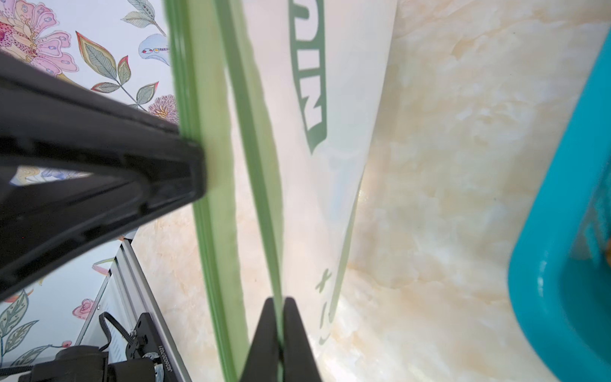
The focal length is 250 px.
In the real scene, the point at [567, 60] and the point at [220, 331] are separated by 27.5 centimetres, point to point.
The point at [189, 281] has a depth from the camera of 37.9 centimetres.
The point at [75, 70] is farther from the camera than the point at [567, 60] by 21.3 centimetres.
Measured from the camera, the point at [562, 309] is 9.6 centimetres away.
